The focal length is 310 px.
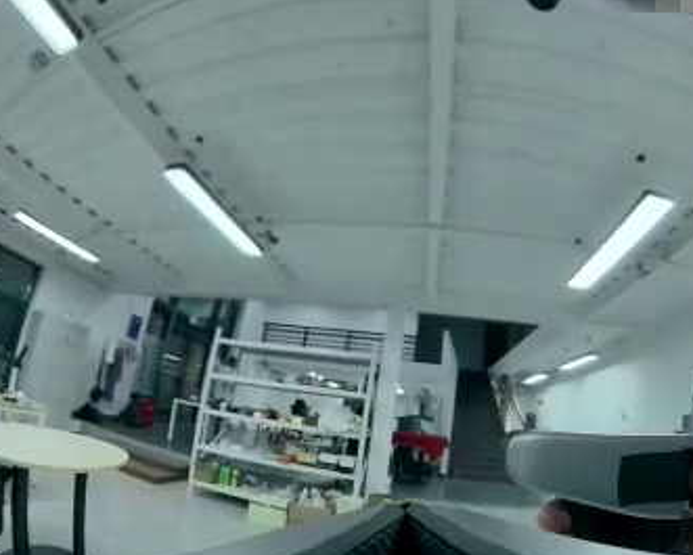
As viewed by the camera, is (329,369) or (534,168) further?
(329,369)

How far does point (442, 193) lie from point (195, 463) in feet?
12.334

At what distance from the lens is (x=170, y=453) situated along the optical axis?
382.0 cm

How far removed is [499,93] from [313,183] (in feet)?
5.080

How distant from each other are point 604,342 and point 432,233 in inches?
161.78

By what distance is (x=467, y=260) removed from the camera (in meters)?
3.239

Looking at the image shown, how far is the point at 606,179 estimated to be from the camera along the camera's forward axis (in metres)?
1.797

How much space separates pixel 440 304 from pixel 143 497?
413.4 centimetres

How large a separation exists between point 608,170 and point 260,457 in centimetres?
404.9

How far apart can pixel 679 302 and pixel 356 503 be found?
426.1 centimetres

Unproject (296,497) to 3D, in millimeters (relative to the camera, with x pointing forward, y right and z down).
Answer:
(2787, -592, 2222)

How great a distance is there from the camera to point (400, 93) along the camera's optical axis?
1765 millimetres

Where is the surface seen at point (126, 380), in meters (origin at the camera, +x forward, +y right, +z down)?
(5.523, -4.366, 1.791)

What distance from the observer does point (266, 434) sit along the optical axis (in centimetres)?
362.9

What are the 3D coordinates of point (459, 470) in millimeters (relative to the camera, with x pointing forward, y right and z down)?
(4636, 1936, 3344)

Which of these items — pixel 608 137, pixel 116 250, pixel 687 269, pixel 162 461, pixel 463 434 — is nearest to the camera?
pixel 608 137

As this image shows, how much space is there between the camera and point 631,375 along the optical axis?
11.277 feet

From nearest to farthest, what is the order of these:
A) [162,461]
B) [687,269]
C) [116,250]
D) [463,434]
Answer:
[687,269]
[162,461]
[116,250]
[463,434]

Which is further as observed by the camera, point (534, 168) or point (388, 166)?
point (388, 166)

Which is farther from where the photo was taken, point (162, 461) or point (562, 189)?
point (162, 461)

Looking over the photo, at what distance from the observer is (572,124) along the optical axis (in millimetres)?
1568

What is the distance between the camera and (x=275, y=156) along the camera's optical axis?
95.81 inches

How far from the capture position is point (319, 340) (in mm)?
6237
